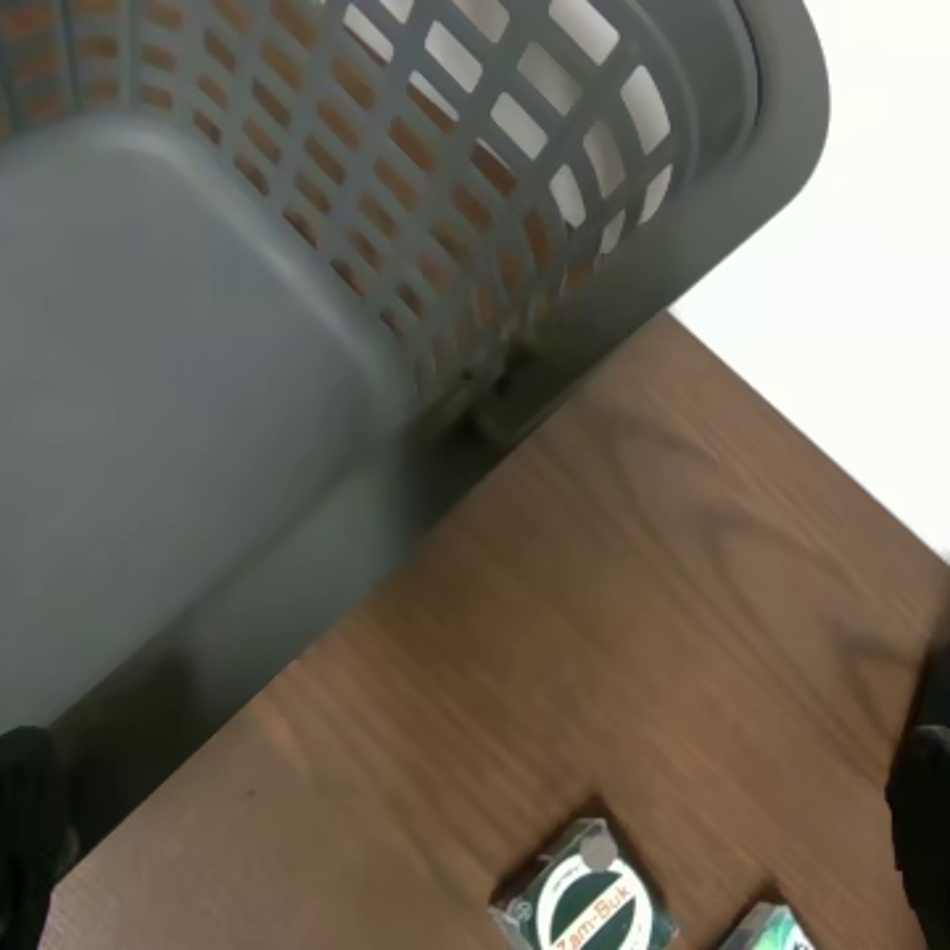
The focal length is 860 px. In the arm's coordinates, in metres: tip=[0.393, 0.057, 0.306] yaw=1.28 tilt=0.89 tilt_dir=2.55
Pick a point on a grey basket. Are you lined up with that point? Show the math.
Grey basket: pixel (91, 265)
Spot straight below the gripper: (207, 806)
Offset right in the image ≈ -0.084 m
Offset up in the image ≈ 0.228 m
Image right, in the arm's axes = (cos(yaw), sin(yaw)) = (cos(1.28), sin(1.28)) = (0.287, 0.958)
Image up, in the arm's axes = (-sin(yaw), cos(yaw)) = (-0.958, 0.287)
Move = offset right × image right + offset up × image up = -0.084 × (0.287, 0.958) + 0.228 × (-0.958, 0.287) = (-0.243, -0.015) m
Goal = tip + move = (0.393, 0.057) + (-0.243, -0.015) = (0.150, 0.042) m
Length of the move = √((-0.243)² + (-0.015)²) = 0.243 m
Lined up (within 0.02 m)? 0.243 ≥ 0.02, so no
